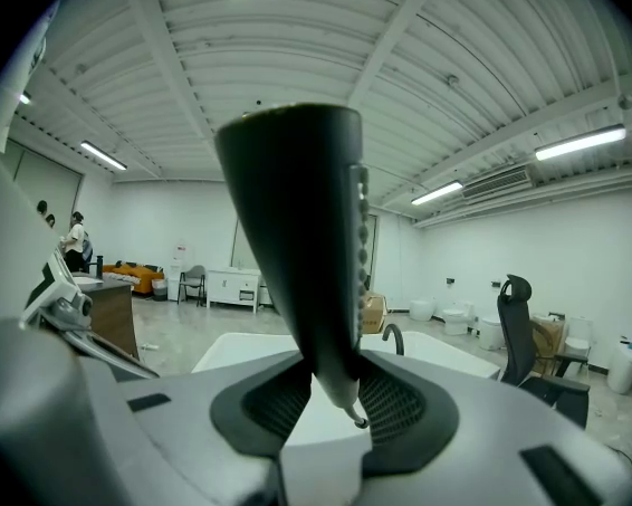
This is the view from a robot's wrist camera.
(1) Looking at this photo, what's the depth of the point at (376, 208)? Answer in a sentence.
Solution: That's 4.27 m.
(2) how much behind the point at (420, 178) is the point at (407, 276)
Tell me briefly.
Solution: by 1.50 m
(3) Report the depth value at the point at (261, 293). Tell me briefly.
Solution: Maybe 3.48 m.
